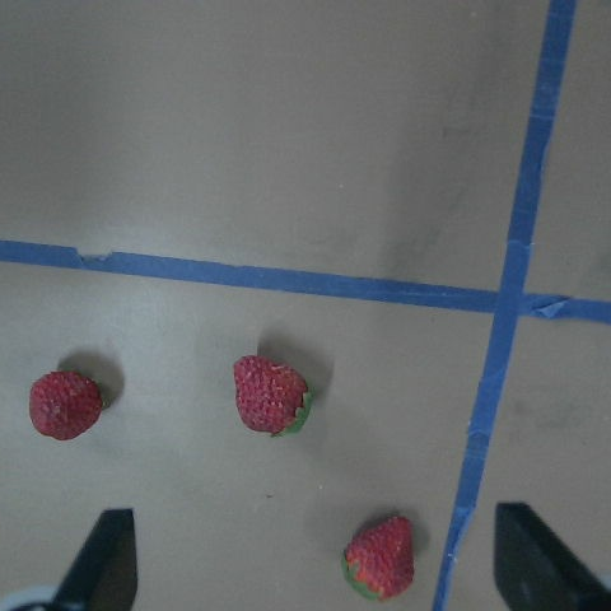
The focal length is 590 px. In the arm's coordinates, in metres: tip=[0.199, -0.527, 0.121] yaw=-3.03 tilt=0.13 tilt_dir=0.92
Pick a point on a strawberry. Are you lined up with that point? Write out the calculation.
Strawberry: at (271, 391)
Where the gripper would land: (317, 385)
Offset right in the image ≈ -0.018 m
Offset up in the image ≈ 0.007 m
Image right, in the arm's axes = (cos(yaw), sin(yaw)) = (cos(-3.03), sin(-3.03)) = (-0.994, -0.111)
Image up, in the arm's axes = (-sin(yaw), cos(yaw)) = (0.111, -0.994)
Move = offset right × image right + offset up × image up = -0.018 × (-0.994, -0.111) + 0.007 × (0.111, -0.994) = (0.019, -0.005) m
Target = tip + move = (0.199, -0.527) + (0.019, -0.005) = (0.218, -0.532) m
Distance to move = √(0.019² + (-0.005)²) = 0.01965 m
Lined up (within 0.02 m)? 0.01965 < 0.02, so yes
